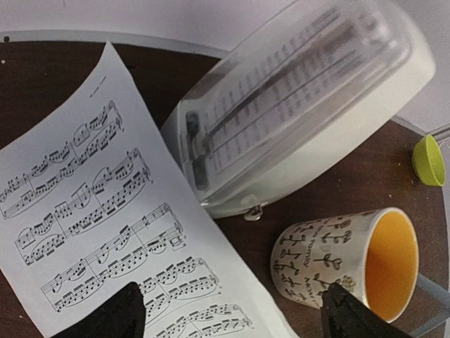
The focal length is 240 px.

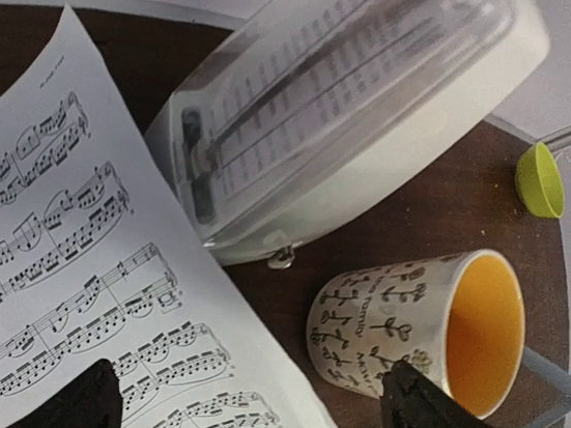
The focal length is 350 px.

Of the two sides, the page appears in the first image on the left.
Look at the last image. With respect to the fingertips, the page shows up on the left side of the frame.
